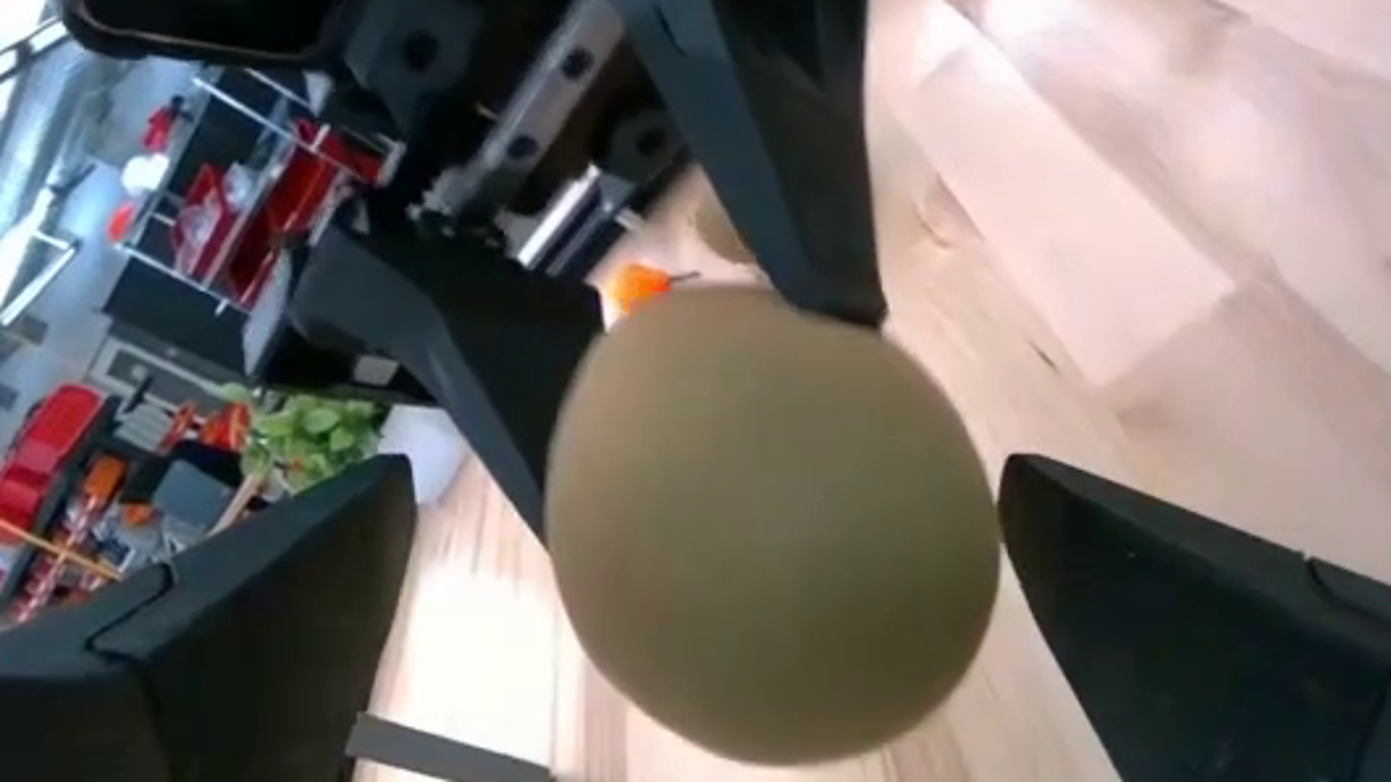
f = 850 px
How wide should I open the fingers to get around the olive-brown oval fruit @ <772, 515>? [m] Roughly 0.047 meters.
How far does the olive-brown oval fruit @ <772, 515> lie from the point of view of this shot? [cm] Roughly 7.9 centimeters.
